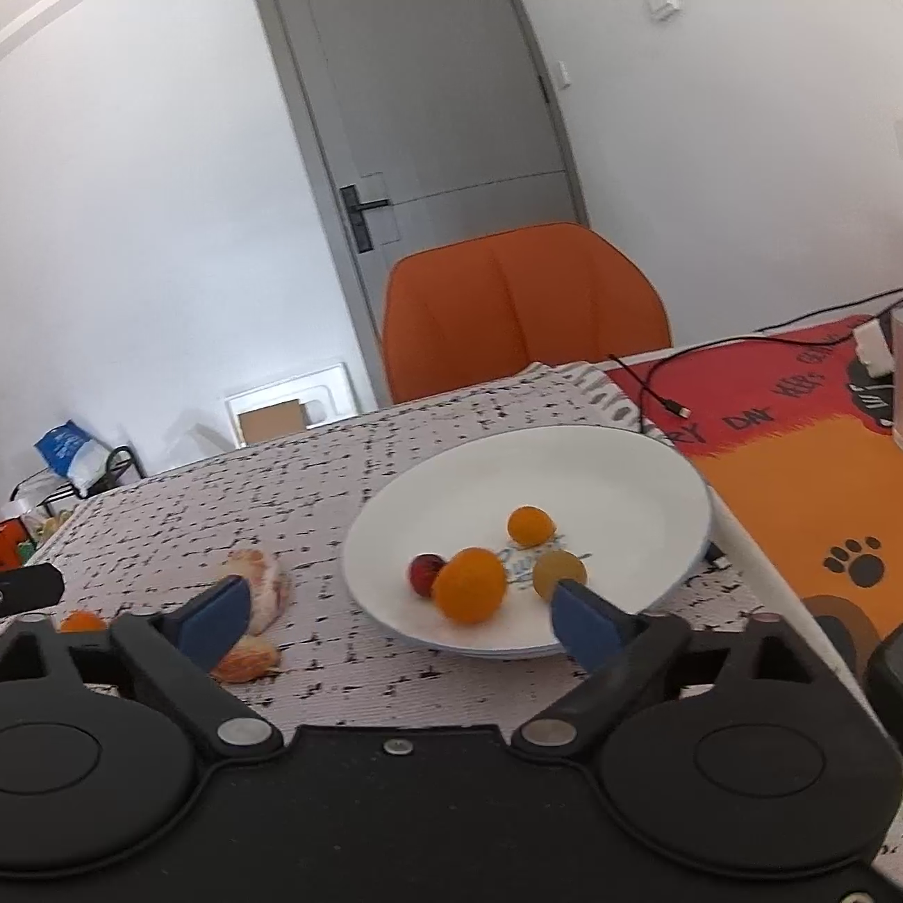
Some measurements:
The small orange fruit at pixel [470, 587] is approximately 1.4 inches in width.
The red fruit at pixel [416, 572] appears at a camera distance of 10.7 inches.
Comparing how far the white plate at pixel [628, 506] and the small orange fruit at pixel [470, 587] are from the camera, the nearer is the small orange fruit.
